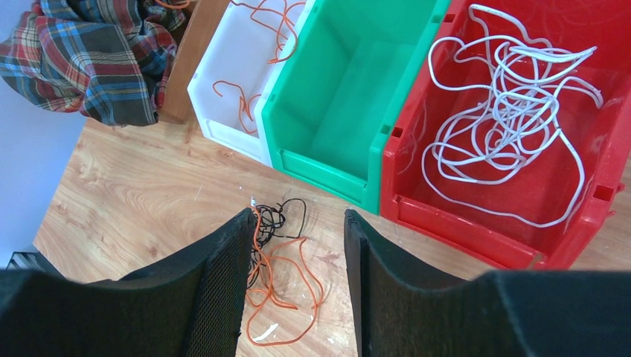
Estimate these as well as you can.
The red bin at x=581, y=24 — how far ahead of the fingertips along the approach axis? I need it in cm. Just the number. 13.2
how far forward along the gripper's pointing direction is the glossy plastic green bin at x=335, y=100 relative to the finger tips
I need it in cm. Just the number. 20.3
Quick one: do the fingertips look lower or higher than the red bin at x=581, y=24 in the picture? Lower.
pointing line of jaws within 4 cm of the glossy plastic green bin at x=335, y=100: Nope.
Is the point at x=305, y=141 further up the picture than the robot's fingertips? Yep.
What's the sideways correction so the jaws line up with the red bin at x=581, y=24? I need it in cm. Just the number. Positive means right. +18.4
